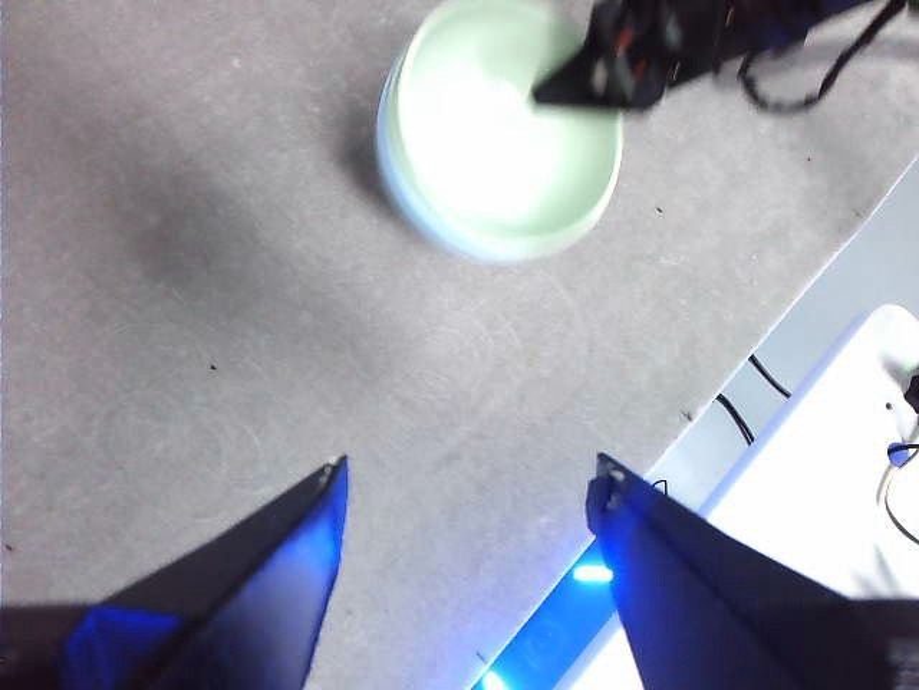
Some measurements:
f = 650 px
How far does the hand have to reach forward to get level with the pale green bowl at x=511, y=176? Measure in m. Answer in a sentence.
To be level with the pale green bowl at x=511, y=176, the gripper must still advance 0.290 meters.
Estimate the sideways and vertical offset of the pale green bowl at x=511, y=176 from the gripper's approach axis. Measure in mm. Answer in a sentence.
It's 25 millimeters right and 30 millimeters up in the gripper's frame.
